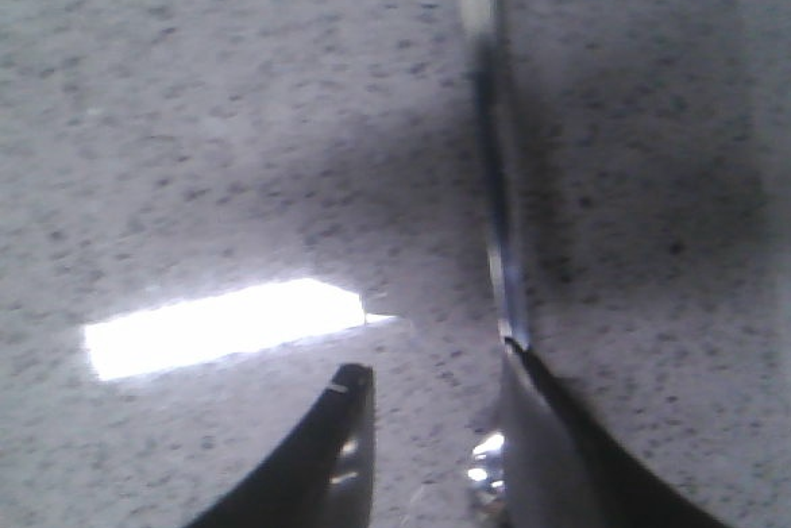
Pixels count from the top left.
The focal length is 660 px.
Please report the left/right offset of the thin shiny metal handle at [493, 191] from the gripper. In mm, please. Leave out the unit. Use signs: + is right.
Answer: 14
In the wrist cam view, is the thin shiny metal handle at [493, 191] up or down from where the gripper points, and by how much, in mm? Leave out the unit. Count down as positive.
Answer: -19
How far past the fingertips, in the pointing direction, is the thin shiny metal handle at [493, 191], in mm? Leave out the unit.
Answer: 69
